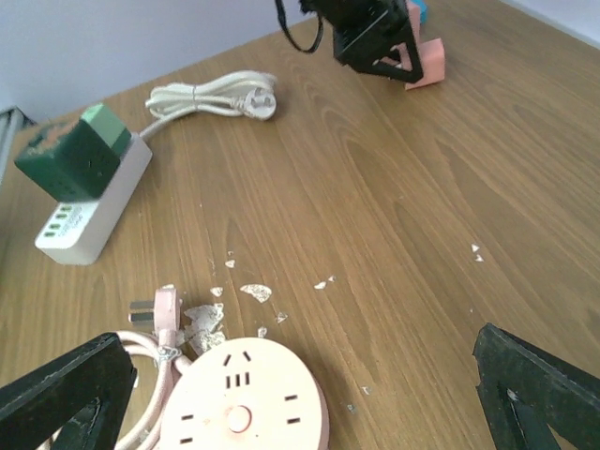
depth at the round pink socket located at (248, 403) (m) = 0.22
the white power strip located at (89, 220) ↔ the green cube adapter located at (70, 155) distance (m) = 0.06
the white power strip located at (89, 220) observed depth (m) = 0.35
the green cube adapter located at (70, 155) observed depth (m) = 0.32
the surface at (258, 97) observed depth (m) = 0.41
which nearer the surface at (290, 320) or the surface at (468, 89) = surface at (290, 320)
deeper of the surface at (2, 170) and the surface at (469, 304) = surface at (2, 170)
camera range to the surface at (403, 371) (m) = 0.24
